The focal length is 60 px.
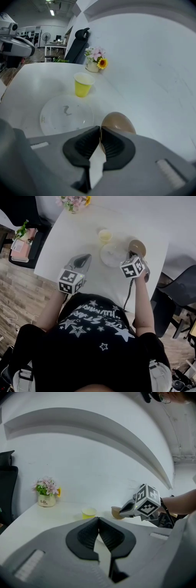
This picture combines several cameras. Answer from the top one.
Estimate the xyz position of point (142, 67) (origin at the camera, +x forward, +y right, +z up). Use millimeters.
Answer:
(229, 225, 157)

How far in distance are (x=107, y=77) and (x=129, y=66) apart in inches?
7.34

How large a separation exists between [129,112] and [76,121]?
25.9 cm

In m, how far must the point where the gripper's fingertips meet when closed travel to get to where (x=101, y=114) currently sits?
0.107

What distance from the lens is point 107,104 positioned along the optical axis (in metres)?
0.260

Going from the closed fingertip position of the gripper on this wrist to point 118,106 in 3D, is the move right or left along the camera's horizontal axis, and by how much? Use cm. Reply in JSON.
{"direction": "right", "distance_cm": 10.3}

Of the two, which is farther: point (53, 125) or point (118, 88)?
point (118, 88)

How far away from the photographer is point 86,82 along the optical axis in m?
0.207

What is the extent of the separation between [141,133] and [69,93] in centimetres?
37.9

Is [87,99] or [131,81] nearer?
[87,99]

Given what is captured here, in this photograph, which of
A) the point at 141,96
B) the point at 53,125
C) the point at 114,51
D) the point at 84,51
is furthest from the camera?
the point at 84,51

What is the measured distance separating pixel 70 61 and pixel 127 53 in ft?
2.331

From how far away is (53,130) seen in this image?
120mm

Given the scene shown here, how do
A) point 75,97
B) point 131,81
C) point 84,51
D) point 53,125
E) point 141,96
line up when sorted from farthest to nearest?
point 84,51, point 131,81, point 141,96, point 75,97, point 53,125

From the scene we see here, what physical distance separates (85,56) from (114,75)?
0.574 m

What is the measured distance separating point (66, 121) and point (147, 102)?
35.4 cm

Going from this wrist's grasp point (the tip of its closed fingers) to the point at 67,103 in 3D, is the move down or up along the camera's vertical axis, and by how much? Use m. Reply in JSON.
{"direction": "up", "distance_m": 0.035}

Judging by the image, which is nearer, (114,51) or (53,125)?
(53,125)

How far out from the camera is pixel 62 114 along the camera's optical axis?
154 millimetres

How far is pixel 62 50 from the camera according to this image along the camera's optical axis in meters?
2.645

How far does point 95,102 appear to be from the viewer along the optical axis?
242 mm

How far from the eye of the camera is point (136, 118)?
0.865ft

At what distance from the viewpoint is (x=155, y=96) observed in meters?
0.203

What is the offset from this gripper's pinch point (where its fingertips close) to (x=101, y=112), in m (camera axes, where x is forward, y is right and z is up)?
(0.112, 0.016, -0.004)

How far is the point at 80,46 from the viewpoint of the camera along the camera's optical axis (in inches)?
21.38

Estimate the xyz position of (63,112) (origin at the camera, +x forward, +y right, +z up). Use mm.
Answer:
(158, -104, -44)

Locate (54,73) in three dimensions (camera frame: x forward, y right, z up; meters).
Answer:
(0.279, -0.253, 0.142)
